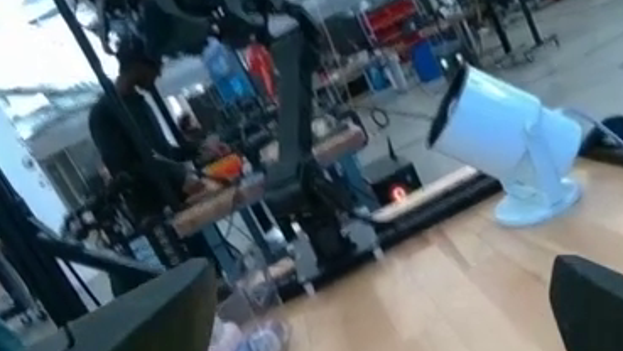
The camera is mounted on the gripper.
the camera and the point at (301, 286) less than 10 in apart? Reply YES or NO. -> NO.
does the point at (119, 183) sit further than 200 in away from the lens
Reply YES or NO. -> NO.
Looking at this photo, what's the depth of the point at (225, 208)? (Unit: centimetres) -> 206.6 cm.
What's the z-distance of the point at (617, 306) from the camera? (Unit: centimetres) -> 8.2 cm.
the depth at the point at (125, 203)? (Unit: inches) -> 83.6 in.
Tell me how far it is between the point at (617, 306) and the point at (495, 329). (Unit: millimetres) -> 418 mm.
